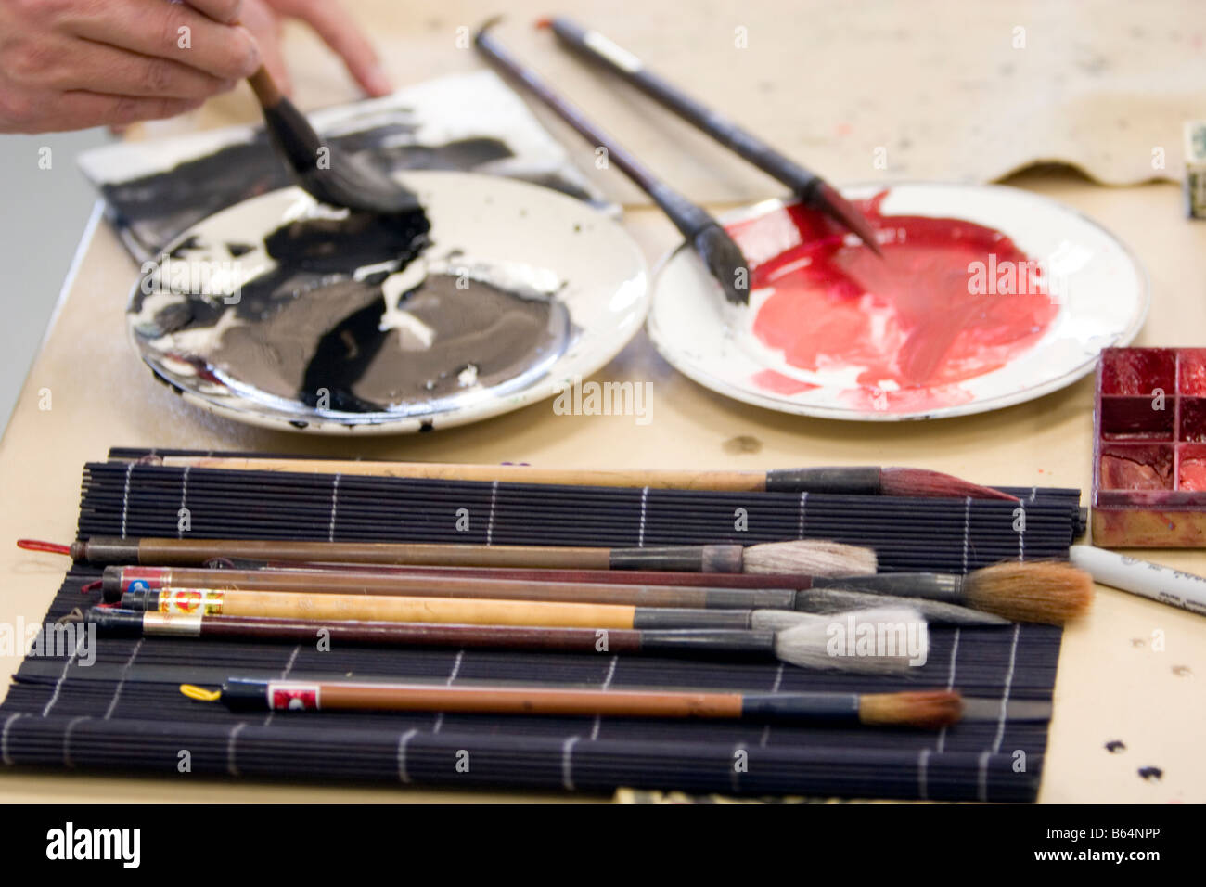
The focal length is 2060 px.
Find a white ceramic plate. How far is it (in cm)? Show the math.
Position in the image: (457, 244)
Edges: (128, 327), (646, 273)
Apparent size = √((646 - 128)² + (327 - 273)²) = 521 px
Real size ≈ 21.0 cm
Depth = focal length · real size / apparent size = 2060 · 21.0 / 521 = 83.0 cm
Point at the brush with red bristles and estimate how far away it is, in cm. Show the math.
Position in the image: (652, 481)
Edges: (152, 462), (1014, 498)
Apparent size = √((1014 - 152)² + (498 - 462)²) = 863 px
Real size ≈ 29.7 cm
Depth = focal length · real size / apparent size = 2060 · 29.7 / 863 = 70.9 cm
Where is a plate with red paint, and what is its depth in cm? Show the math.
Position in the image: (904, 305)
Edges: (647, 324), (1147, 288)
Apparent size = √((1147 - 647)² + (324 - 288)²) = 501 px
Real size ≈ 19.4 cm
Depth = focal length · real size / apparent size = 2060 · 19.4 / 501 = 79.8 cm
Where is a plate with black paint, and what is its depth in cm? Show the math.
Position in the image: (391, 305)
Edges: (131, 327), (644, 284)
Apparent size = √((644 - 131)² + (327 - 284)²) = 515 px
Real size ≈ 20.5 cm
Depth = focal length · real size / apparent size = 2060 · 20.5 / 515 = 82.0 cm
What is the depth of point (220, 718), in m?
0.638
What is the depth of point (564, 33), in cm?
102.8
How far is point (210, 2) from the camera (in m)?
0.792
